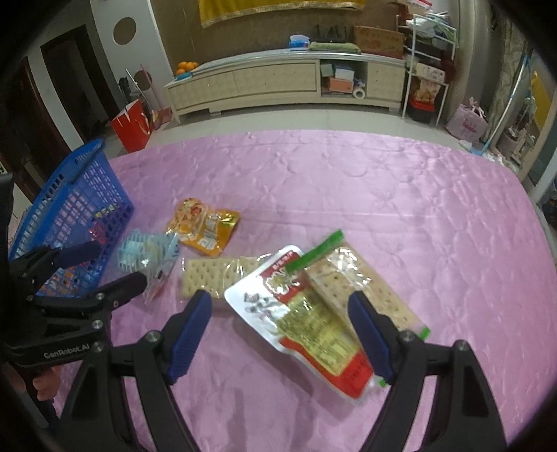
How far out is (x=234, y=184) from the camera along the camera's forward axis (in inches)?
10.86

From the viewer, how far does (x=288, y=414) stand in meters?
0.128

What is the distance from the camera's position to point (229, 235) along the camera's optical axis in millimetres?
230

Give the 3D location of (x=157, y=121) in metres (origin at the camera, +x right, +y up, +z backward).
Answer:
(-1.135, 1.067, -1.543)

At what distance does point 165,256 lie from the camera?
0.208 m

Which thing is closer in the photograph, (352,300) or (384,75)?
(352,300)

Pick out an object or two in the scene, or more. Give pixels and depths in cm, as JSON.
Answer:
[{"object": "red-and-white pouch", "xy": [306, 320], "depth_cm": 16.1}, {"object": "pink quilted cover", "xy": [400, 195], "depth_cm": 23.3}, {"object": "green-edged cracker pack", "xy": [369, 289], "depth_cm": 16.2}]

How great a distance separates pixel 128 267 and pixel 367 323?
8.70 inches

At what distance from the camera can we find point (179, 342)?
6.9 cm

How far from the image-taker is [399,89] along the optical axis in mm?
1034

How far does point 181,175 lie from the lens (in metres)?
0.309

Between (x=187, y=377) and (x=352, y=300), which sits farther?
(x=187, y=377)

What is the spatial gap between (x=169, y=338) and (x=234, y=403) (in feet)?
0.395

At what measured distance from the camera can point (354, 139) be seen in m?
0.304

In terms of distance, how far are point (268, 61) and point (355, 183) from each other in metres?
1.310

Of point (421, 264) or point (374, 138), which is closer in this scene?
point (421, 264)

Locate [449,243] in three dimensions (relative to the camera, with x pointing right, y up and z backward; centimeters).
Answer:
(19.5, -0.9, -18.8)

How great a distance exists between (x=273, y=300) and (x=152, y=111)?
2173 mm
